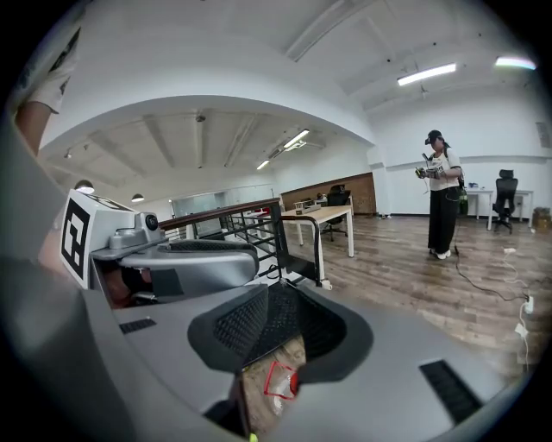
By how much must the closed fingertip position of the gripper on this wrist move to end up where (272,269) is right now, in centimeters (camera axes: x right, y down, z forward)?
(-4.2, 47.5, 131.2)

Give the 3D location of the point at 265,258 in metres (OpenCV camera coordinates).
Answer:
(-0.130, 0.382, 1.364)

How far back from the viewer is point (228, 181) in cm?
644.6

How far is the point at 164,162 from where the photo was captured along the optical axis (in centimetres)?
438.0

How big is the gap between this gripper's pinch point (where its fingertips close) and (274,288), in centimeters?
122.6

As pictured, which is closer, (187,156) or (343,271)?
(343,271)

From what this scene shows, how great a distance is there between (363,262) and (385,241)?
84.7 cm

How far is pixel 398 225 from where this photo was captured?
2410 mm

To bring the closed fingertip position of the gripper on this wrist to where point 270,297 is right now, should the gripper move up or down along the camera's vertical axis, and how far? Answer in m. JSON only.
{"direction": "down", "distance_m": 0.609}

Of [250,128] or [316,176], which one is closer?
[250,128]

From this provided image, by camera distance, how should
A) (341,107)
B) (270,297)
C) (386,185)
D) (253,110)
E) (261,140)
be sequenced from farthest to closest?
(261,140) → (386,185) → (341,107) → (253,110) → (270,297)

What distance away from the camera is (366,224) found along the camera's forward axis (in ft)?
10.247

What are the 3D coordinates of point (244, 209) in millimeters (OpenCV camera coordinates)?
(-315, -129, 1226)

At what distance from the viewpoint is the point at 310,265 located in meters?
0.848

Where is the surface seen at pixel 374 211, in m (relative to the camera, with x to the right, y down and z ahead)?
(3.205, -0.388, 3.711)

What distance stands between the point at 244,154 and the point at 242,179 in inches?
56.40

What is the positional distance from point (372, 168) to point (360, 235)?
2334 mm

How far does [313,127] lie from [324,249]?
4076mm

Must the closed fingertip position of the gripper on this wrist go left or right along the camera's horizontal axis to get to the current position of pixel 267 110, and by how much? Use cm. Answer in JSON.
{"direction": "left", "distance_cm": 11.4}

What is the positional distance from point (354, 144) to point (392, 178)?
165.1 cm

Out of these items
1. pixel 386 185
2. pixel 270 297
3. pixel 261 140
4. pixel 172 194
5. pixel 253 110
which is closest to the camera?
pixel 270 297

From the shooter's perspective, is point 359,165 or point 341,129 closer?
point 341,129

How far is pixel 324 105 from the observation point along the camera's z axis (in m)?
1.706

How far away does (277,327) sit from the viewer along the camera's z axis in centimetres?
73.2

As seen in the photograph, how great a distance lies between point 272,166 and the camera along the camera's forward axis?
7093 millimetres

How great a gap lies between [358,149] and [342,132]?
2009 millimetres

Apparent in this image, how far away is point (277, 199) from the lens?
1.401 metres
